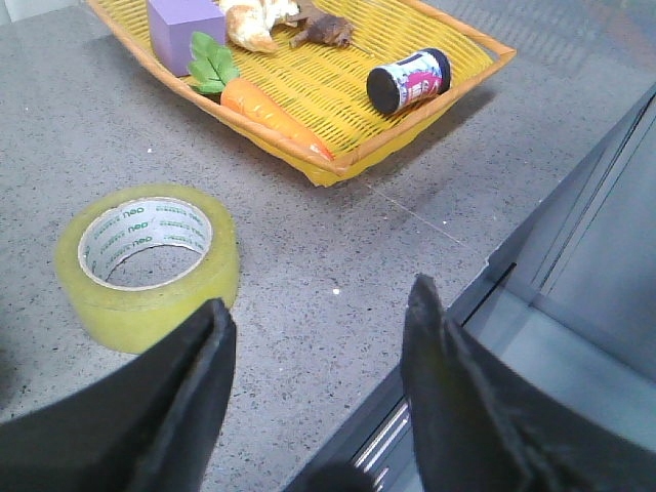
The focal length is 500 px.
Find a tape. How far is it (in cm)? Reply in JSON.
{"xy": [135, 219], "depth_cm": 36.4}
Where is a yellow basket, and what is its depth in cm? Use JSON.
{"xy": [318, 81], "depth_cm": 55.7}
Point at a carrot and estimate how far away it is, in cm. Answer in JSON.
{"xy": [215, 71], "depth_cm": 49.3}
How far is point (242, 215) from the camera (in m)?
0.415
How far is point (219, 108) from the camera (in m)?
0.409
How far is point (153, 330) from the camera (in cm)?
30.7
